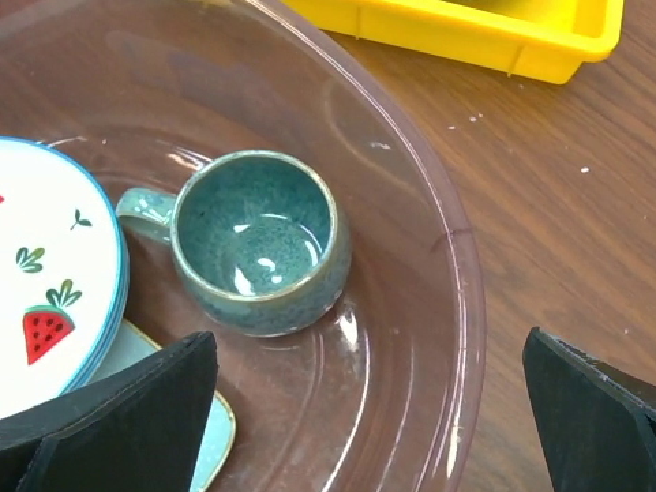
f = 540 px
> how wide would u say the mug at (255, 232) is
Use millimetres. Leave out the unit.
109
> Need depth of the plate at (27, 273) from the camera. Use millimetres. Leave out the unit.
326
